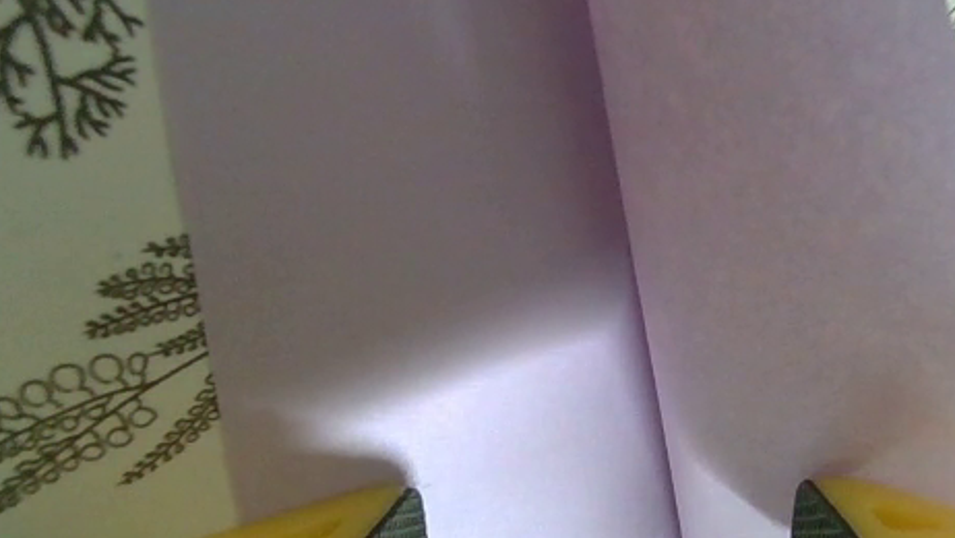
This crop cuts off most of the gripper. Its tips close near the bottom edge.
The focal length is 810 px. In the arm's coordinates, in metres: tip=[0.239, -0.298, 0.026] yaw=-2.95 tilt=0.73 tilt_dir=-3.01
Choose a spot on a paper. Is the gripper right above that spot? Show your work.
Paper: at (832, 301)
Spot straight below the gripper: (524, 448)
Offset right in the image ≈ 0.020 m
Offset up in the image ≈ 0.027 m
Image right, in the arm's axes = (cos(yaw), sin(yaw)) = (cos(-2.95), sin(-2.95)) = (-0.982, -0.190)
Image up, in the arm's axes = (-sin(yaw), cos(yaw)) = (0.190, -0.982)
Move = offset right × image right + offset up × image up = 0.020 × (-0.982, -0.190) + 0.027 × (0.190, -0.982) = (-0.015, -0.030) m
Target = tip + move = (0.239, -0.298) + (-0.015, -0.030) = (0.224, -0.328) m
Length of the move = √((-0.015)² + (-0.030)²) = 0.034 m
Lined up (within 0.02 m)? 0.034 ≥ 0.02, so no
